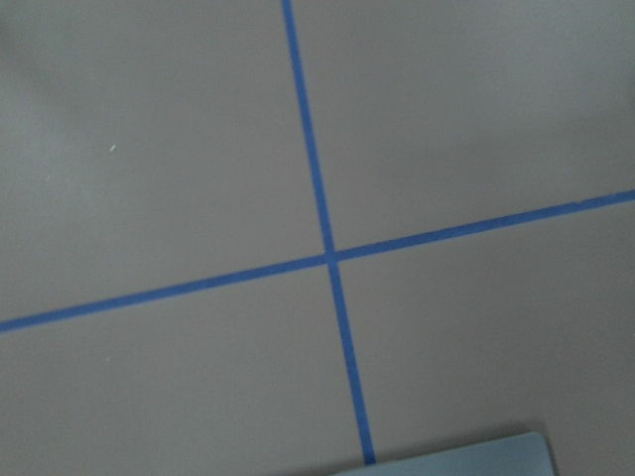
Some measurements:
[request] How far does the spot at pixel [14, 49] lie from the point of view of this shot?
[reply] 18.1in
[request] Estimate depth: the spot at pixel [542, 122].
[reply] 16.7in
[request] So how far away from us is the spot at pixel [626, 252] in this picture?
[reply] 16.0in
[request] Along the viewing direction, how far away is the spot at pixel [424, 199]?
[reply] 16.6in
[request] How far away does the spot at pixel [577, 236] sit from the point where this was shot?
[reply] 16.2in
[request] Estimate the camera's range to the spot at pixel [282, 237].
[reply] 16.7in
